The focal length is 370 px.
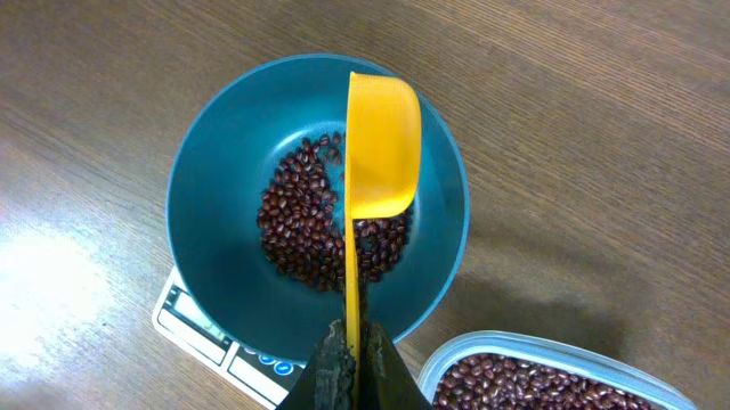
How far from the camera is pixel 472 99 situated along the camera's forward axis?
0.291m

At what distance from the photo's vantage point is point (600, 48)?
28.0 centimetres

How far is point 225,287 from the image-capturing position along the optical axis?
22.7 cm

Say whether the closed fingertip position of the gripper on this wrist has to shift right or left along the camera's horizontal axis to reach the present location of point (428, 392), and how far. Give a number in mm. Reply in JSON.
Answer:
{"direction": "right", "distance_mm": 40}

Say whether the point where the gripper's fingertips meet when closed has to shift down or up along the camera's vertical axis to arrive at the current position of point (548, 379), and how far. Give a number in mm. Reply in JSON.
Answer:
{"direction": "down", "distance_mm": 76}

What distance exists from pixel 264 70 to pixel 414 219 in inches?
5.20

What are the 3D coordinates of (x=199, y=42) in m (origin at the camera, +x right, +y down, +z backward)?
(-0.147, -0.146, -0.332)

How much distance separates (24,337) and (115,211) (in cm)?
14.8

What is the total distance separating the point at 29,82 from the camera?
1.173 ft

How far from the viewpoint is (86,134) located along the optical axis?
13.54 inches

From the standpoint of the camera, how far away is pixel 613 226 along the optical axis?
0.886 feet

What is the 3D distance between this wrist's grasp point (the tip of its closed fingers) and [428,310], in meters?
0.100

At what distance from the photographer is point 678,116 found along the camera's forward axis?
0.881 ft

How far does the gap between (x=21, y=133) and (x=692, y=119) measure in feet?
1.896

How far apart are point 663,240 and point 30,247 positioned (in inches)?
21.13

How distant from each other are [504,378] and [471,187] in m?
0.135

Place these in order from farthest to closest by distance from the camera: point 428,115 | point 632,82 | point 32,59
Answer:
point 32,59, point 632,82, point 428,115

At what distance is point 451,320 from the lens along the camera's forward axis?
28.3cm

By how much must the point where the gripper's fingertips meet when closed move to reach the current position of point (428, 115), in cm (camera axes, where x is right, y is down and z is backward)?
(3.5, -8.2, -10.1)

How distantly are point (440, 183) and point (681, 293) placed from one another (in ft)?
0.658

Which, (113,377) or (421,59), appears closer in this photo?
(421,59)

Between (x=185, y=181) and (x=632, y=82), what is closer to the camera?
(x=185, y=181)

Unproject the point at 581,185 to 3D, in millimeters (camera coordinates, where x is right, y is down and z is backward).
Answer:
(164, -15, -275)

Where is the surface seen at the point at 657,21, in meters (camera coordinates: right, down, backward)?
(0.222, -0.138, -0.275)

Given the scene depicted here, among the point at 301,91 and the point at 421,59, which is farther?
the point at 421,59

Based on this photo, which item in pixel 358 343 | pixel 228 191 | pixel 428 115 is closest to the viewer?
pixel 358 343

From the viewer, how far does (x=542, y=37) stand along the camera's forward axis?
28.6 cm
